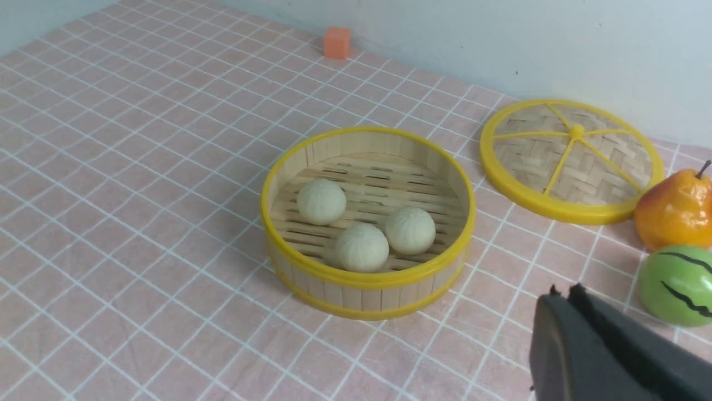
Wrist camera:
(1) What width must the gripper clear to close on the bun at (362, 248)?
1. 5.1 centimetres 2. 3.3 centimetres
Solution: 1
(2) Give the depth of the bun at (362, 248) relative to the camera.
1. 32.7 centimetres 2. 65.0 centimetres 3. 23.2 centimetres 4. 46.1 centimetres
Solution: 4
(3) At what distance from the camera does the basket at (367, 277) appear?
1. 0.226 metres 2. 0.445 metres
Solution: 2
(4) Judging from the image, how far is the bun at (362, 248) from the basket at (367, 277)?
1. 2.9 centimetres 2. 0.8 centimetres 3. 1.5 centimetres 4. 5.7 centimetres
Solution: 1
